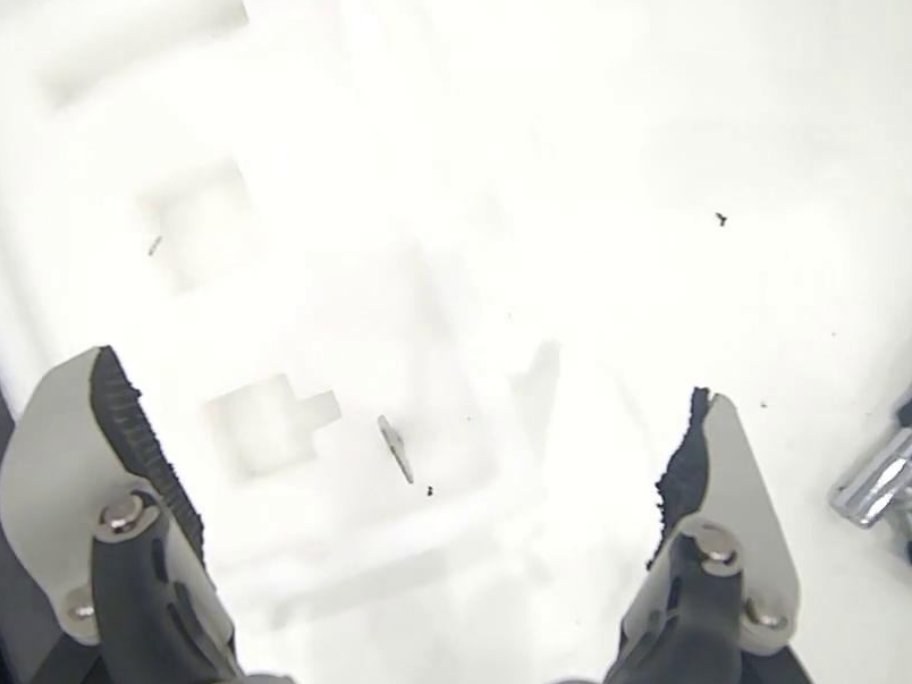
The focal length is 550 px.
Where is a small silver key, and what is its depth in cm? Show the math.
Pixel: (396, 449)
Opposite edges: (380, 416), (414, 480)
Span in the image = √((414 − 380)² + (480 − 416)²) = 72 px
Physical span ≈ 2.9 cm
Depth = focal length × physical span ÷ span in the image = 550 × 2.9 ÷ 72 = 22.2 cm
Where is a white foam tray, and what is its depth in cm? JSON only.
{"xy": [99, 34], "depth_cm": 21.5}
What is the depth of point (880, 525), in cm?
24.8
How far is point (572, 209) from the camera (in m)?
0.249
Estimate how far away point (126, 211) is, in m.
0.220
